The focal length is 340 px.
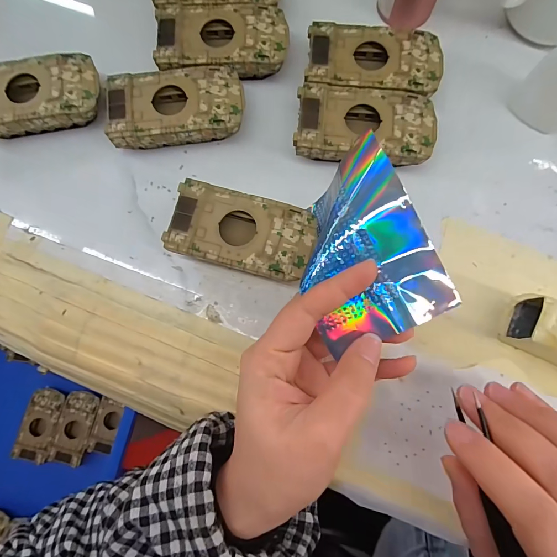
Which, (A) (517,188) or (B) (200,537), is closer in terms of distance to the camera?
(B) (200,537)

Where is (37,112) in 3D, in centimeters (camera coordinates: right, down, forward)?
(-17.1, -11.8, 23.9)

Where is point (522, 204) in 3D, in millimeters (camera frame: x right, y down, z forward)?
(178, -54, 247)

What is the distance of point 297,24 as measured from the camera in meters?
0.28

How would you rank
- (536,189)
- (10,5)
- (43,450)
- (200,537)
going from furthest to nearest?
1. (43,450)
2. (10,5)
3. (536,189)
4. (200,537)

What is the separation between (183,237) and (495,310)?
219mm

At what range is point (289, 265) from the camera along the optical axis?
0.22 metres

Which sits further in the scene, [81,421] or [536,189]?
[81,421]

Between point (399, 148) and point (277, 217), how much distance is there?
97 millimetres

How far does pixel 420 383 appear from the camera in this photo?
22.7 cm

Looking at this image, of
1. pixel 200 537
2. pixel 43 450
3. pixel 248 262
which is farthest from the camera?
pixel 43 450

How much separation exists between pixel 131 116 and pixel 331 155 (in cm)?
14.4

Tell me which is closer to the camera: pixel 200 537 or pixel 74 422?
pixel 200 537

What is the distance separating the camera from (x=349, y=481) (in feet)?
0.72

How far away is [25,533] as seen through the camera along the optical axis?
0.813 ft

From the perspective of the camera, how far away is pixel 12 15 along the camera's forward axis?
310mm

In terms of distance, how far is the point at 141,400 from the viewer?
0.23m

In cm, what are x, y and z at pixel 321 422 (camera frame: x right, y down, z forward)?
(2.0, 6.7, 15.5)

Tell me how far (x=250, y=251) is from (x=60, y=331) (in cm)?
14.0

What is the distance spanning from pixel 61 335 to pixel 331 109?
24.3cm

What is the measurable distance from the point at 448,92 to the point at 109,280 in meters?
0.30

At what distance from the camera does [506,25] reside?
0.27 metres

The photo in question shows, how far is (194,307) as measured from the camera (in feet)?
0.78
